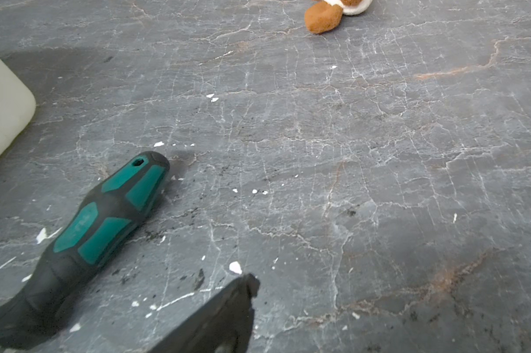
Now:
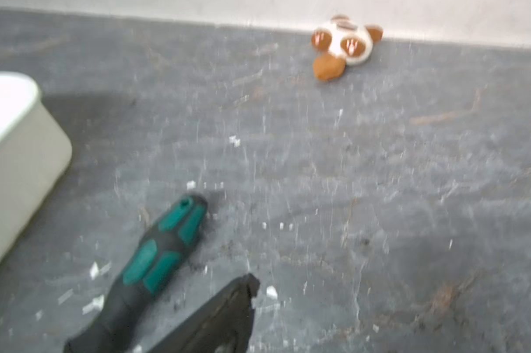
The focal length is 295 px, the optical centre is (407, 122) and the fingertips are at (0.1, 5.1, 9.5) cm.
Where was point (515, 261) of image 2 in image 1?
out of view
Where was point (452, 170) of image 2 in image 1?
[461, 133]
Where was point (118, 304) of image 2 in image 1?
[46, 276]
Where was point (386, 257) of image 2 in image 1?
[374, 231]
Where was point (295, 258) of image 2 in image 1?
[266, 230]
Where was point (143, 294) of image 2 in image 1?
[78, 264]
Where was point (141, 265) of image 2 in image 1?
[77, 231]
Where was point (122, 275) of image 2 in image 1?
[54, 242]
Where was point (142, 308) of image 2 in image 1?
[83, 281]
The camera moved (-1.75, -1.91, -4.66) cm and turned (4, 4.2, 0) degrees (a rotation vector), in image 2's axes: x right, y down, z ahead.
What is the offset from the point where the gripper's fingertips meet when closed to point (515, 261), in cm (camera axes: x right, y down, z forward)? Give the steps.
Same point in image 1: out of view, so can't triangulate
Depth ≈ 23.0 cm
Right of the camera ≈ 8.5 cm
Down from the camera ≈ 10.1 cm
From the fingertips = (right, down, depth) - fingertips = (8.5, 10.1, 23.0) - (0.1, 5.1, 9.5) = (8.4, 5.0, 13.5) cm
If I closed now, would that point be between the fingertips? no
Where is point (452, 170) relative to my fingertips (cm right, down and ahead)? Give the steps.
Same point in image 1: (461, 133)
Lens distortion: small, but non-square pixels can throw off triangulation
Depth ≈ 28.5 cm
Right of the camera ≈ 4.4 cm
Down from the camera ≈ 4.3 cm
From the fingertips = (right, down, depth) - fingertips = (4.4, 4.3, 28.5) - (0.1, 5.1, 9.5) = (4.3, -0.8, 19.0) cm
If I closed now, would that point be between the fingertips? no
